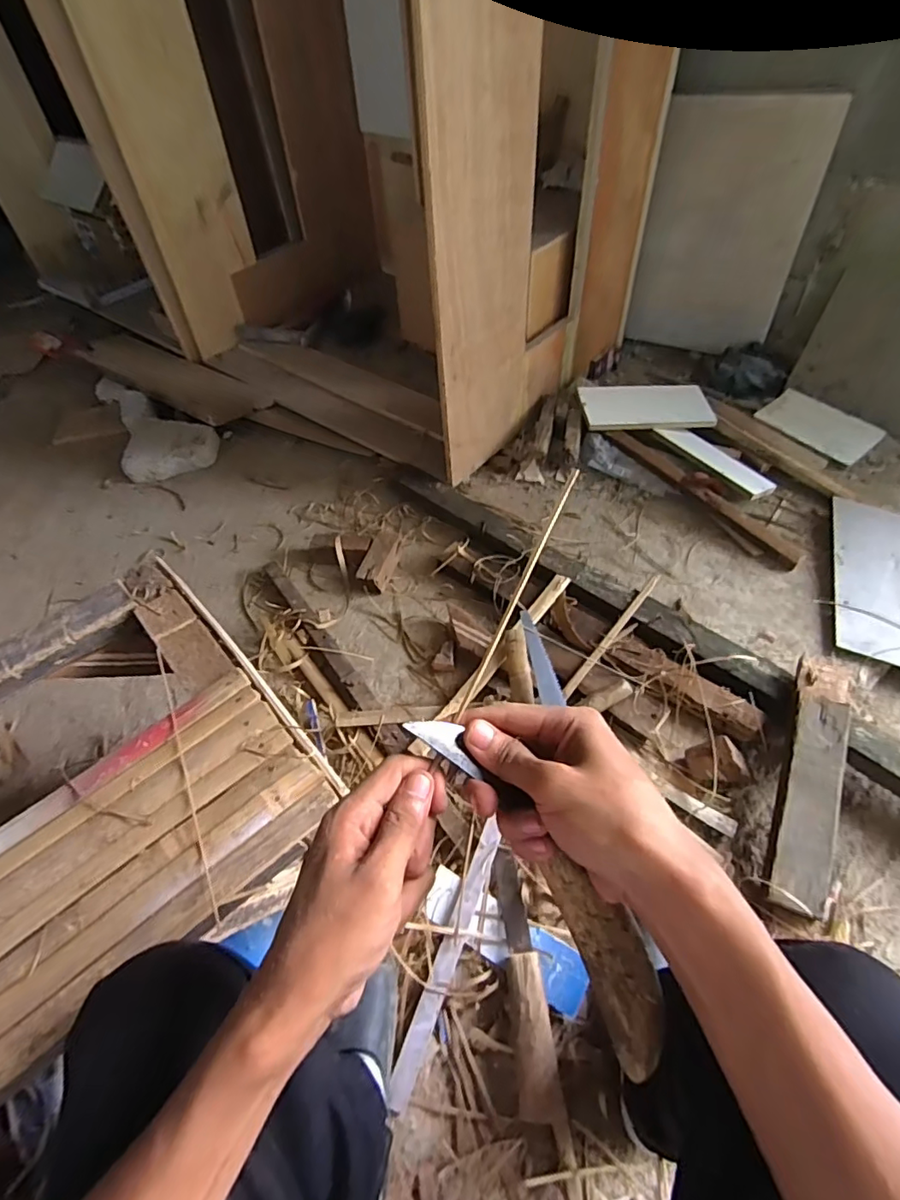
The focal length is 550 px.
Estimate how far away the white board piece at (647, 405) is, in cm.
125.2
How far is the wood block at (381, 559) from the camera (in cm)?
108.5
